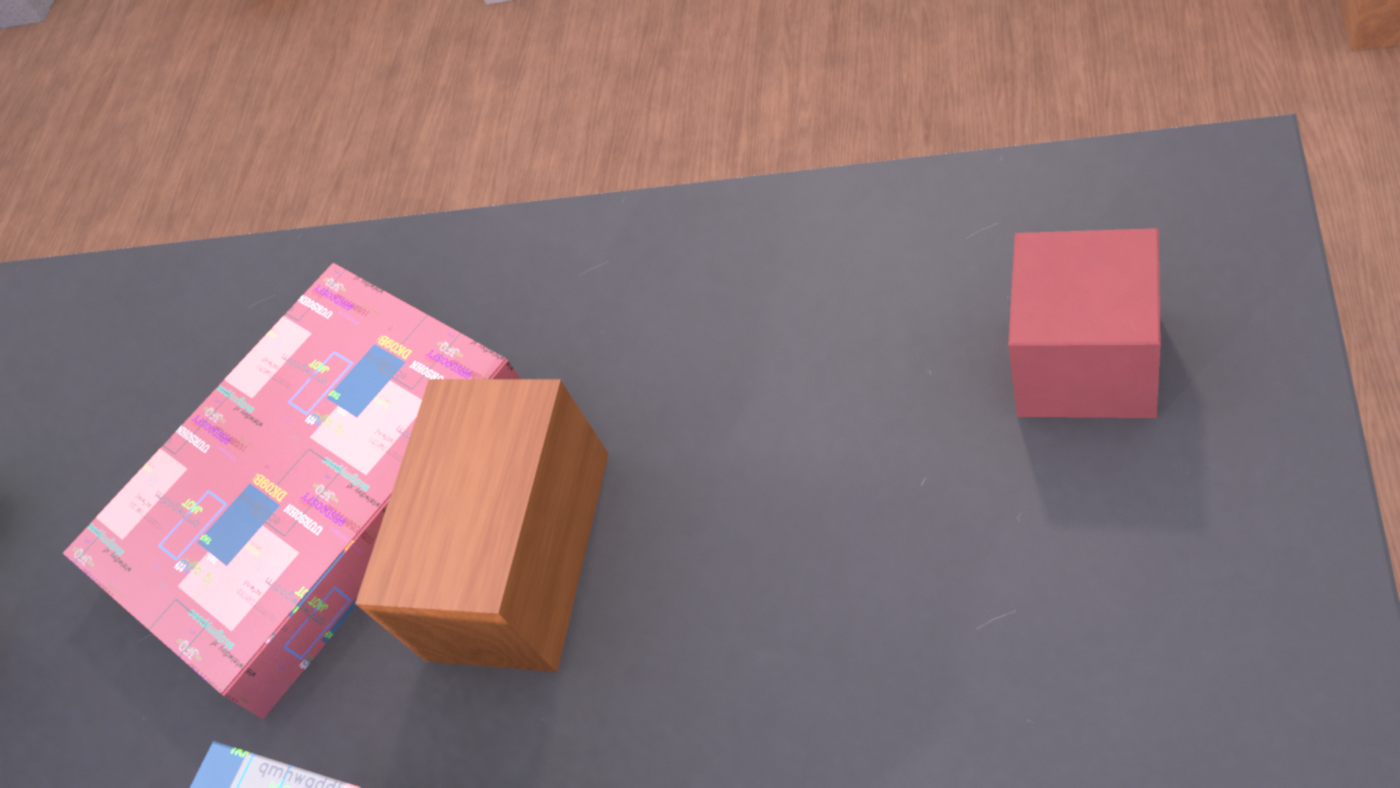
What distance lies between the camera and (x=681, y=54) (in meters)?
1.82

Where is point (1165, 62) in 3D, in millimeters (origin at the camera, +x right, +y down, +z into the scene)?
(573, -408, 1576)

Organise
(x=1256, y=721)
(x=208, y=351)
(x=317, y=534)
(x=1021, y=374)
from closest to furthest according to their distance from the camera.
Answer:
(x=1256, y=721), (x=1021, y=374), (x=317, y=534), (x=208, y=351)

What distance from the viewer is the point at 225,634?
1.675 feet

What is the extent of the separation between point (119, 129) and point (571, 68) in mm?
787

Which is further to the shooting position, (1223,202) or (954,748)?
(1223,202)

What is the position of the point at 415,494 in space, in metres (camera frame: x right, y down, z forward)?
(-0.108, 0.038, 0.486)

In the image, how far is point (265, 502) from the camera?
54.1 cm

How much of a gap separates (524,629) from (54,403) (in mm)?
331

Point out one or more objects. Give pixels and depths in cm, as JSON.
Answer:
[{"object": "block", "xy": [487, 524], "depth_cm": 46.9}, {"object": "book", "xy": [277, 488], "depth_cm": 54.4}]

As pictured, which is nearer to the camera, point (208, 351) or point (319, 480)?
point (319, 480)

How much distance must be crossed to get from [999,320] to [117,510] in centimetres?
38.9

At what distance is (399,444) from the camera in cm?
53.9

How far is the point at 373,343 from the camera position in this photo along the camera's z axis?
0.57m

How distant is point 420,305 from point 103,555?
0.18m

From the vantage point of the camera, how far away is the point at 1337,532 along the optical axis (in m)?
0.45

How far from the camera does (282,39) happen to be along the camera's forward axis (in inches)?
82.43

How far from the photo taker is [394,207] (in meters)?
1.81
